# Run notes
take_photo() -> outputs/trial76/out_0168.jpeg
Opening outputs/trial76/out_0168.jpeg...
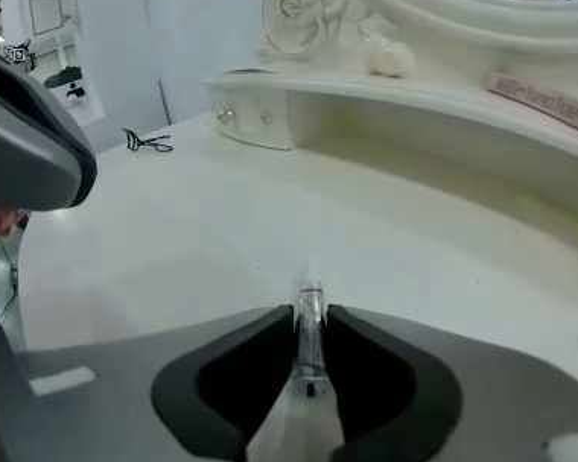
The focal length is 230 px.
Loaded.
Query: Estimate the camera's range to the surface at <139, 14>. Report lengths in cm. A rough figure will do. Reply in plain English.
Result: The range from the camera to the surface at <139, 14> is 55 centimetres.
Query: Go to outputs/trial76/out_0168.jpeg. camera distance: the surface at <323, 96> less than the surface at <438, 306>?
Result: nope
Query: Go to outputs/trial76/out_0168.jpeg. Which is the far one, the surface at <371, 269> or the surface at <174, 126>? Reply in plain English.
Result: Of the two, the surface at <371, 269> and the surface at <174, 126>, the farther is the surface at <174, 126>.
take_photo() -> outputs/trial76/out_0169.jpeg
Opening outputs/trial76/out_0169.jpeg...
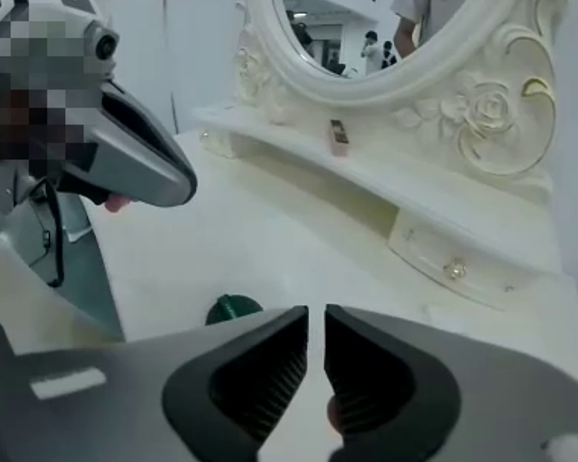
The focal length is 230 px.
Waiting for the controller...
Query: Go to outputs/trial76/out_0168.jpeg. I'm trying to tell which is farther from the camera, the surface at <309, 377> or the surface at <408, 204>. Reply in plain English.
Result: Given the surface at <309, 377> and the surface at <408, 204>, the farther one from the lens is the surface at <408, 204>.
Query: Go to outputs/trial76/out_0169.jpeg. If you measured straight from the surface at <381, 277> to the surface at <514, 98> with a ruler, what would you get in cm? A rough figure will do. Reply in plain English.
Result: distance from the surface at <381, 277> to the surface at <514, 98> is roughly 27 centimetres
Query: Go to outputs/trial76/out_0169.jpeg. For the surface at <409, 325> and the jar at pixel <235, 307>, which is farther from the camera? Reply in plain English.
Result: When the surface at <409, 325> and the jar at pixel <235, 307> are compared by camera distance, the farther is the jar at pixel <235, 307>.
